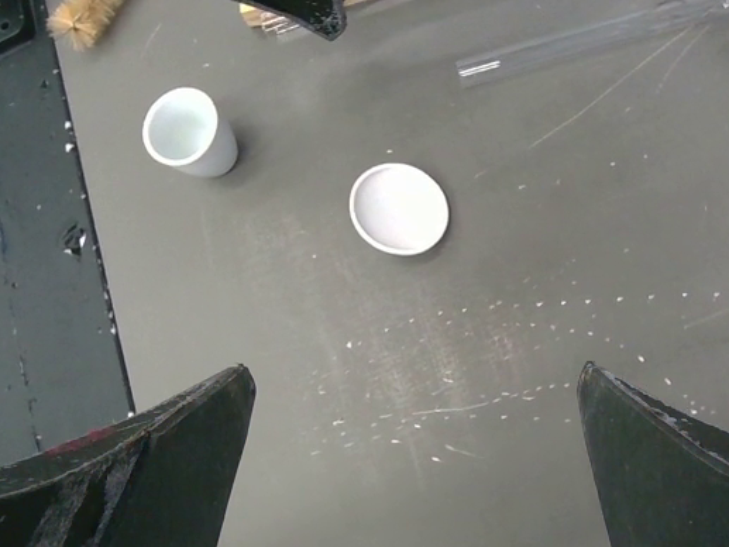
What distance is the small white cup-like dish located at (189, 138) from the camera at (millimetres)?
315
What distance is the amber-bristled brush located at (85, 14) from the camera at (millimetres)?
357
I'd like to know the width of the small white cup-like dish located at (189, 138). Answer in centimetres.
4.3
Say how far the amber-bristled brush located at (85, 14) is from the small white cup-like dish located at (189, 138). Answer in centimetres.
13.6
